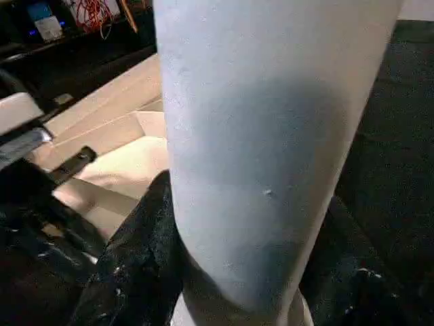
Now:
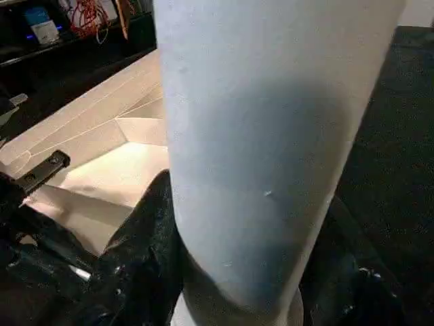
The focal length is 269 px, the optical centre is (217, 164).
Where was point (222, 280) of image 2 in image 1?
moved
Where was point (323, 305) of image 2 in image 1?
on the gripper
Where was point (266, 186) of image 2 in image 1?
moved
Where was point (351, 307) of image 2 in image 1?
on the gripper
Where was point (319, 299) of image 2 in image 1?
on the gripper
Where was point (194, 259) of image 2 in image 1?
on the gripper
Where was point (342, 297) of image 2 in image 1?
on the gripper
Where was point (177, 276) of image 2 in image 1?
on the gripper
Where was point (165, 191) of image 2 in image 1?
on the gripper
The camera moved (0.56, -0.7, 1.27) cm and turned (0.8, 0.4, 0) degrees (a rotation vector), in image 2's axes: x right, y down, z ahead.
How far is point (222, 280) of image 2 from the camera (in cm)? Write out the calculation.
In image 1: it moved, so can't triangulate
Depth by eye: about 6.9 cm
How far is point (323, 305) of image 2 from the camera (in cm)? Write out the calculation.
In image 1: it moves with the camera, so can't triangulate
Depth by eye: about 7.2 cm
